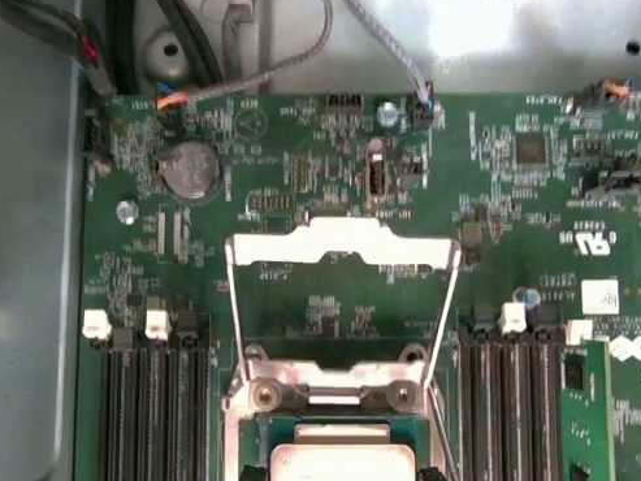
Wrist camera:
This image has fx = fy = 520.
Query: What's the distance from my viewpoint to point [245, 385] (cm)?
Result: About 17.2 centimeters
Query: How long would a straight line from point [324, 186] to point [549, 289] be (cm)?
Result: About 8.8 centimeters
Query: camera to point [545, 250] distance pls
(in cm)
Result: About 18.4 centimeters
Query: Find the real distance, not the image one, between point [444, 342] and point [245, 385]. (in cm)
Result: About 7.1 centimeters
Query: How distant is point [479, 230] from point [545, 250] (cm)?
Result: About 2.5 centimeters
